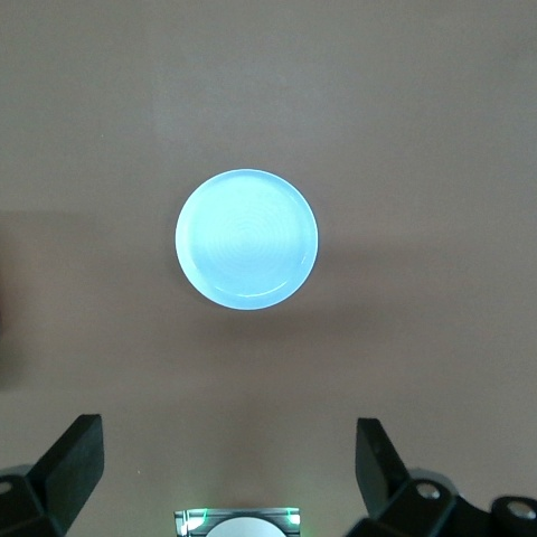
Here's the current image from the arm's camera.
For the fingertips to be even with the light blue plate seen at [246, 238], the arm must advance 42.1 cm.
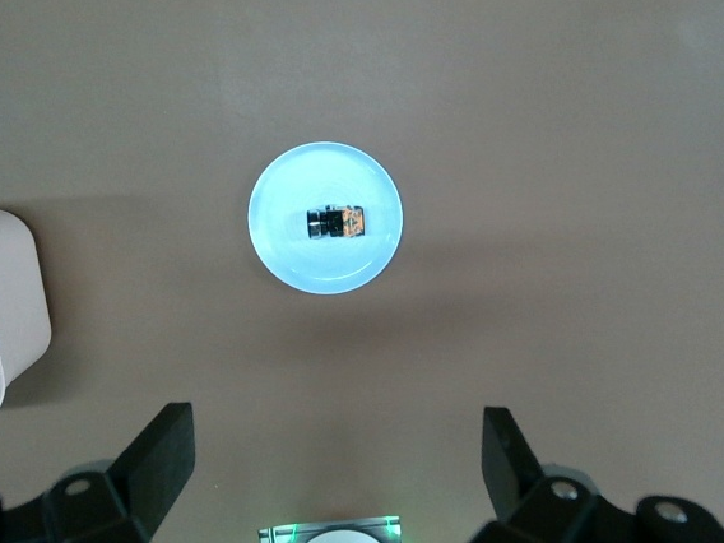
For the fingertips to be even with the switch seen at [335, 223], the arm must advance 43.4 cm.
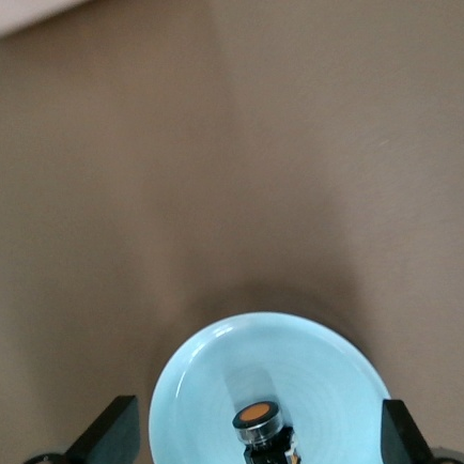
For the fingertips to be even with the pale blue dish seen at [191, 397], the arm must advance 14.7 cm.
